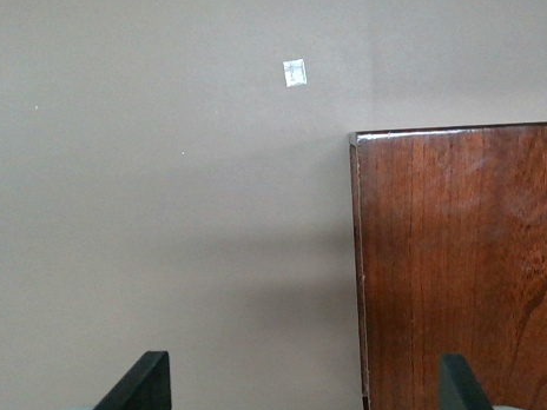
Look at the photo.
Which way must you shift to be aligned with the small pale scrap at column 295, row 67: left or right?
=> The small pale scrap at column 295, row 67? left.
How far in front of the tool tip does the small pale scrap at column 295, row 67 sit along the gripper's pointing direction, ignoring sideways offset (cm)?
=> Close to 39.4 cm.
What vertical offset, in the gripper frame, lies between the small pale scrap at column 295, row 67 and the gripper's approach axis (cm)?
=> 17.5 cm up in the tool frame.
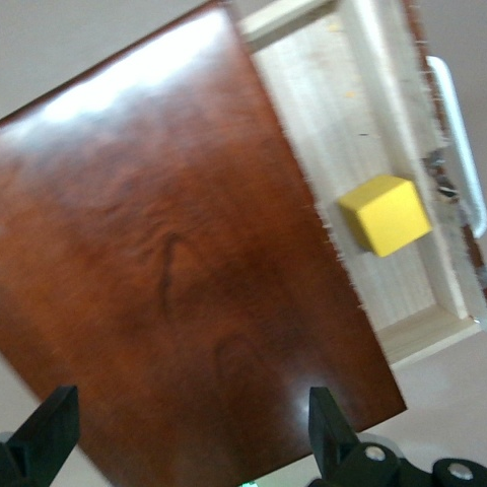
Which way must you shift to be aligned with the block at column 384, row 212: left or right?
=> The block at column 384, row 212? right.
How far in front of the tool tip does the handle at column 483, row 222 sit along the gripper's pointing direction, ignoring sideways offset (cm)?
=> Close to 19.3 cm.
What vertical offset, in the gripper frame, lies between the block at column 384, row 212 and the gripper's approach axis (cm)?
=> 7.7 cm up in the tool frame.
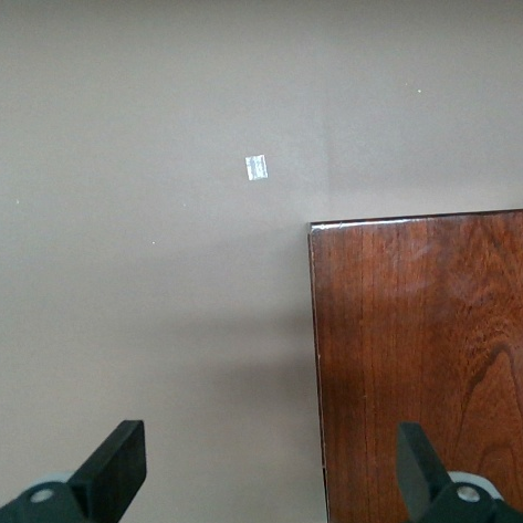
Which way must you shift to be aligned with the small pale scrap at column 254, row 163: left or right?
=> The small pale scrap at column 254, row 163? left.
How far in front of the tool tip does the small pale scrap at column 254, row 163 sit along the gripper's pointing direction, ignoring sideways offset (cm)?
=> Close to 40.2 cm.
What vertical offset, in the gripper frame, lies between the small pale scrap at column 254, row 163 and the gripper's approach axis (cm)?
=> 16.5 cm up in the tool frame.
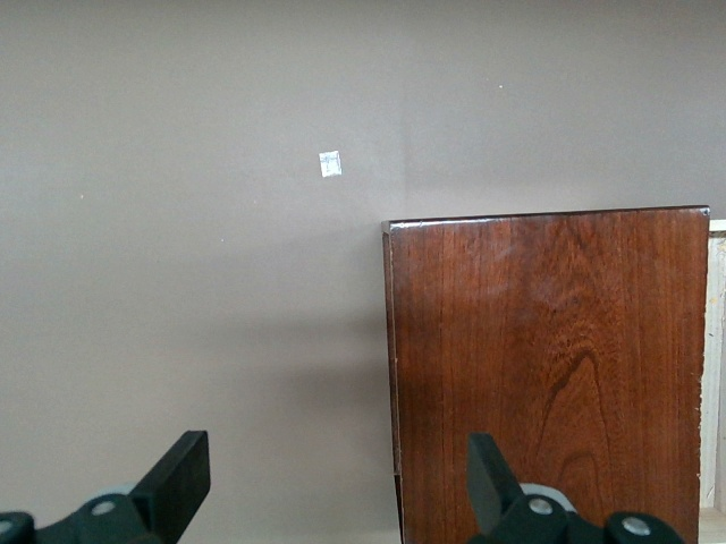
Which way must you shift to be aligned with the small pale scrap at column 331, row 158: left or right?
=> The small pale scrap at column 331, row 158? left.
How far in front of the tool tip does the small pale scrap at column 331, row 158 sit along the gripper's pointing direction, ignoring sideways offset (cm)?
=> Close to 39.6 cm.
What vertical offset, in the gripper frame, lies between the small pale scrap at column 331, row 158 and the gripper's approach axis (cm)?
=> 17.5 cm up in the tool frame.
